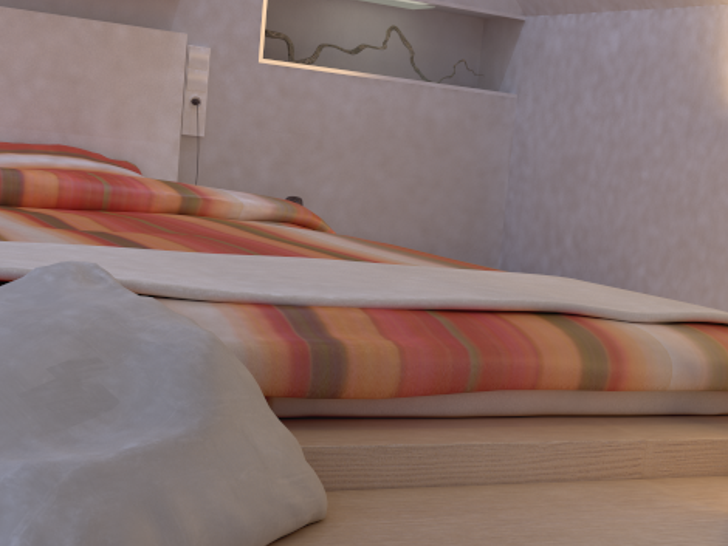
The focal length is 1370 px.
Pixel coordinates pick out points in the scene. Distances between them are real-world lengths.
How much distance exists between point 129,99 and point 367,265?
7.67ft

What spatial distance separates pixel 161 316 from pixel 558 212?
354 centimetres

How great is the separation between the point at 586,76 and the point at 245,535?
12.2ft

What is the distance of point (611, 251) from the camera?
4585 mm

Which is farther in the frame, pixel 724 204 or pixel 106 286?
pixel 724 204

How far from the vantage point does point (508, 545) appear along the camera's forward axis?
1.41m

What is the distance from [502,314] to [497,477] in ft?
1.00

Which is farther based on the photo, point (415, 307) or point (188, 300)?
point (415, 307)

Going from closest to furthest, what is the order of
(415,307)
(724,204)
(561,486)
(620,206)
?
(561,486), (415,307), (724,204), (620,206)

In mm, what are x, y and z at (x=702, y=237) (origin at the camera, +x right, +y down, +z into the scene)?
(1038, -112, 4168)

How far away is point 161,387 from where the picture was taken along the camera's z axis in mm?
1336

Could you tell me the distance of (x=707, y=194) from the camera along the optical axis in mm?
4160

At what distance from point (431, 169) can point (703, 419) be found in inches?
123

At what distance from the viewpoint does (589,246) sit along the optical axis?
4698mm

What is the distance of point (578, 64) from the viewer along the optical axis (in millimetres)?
4814

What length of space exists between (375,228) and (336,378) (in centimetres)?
332

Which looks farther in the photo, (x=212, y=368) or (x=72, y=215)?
(x=72, y=215)

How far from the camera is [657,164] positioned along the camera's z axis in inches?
173

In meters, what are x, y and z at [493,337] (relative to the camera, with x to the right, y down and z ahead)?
(0.17, 0.09, 1.80)

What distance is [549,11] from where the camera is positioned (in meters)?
4.98

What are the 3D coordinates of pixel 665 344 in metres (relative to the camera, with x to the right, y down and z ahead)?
(0.43, 0.10, 1.93)

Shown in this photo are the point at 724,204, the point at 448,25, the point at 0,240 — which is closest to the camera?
the point at 0,240

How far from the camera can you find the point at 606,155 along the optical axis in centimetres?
464
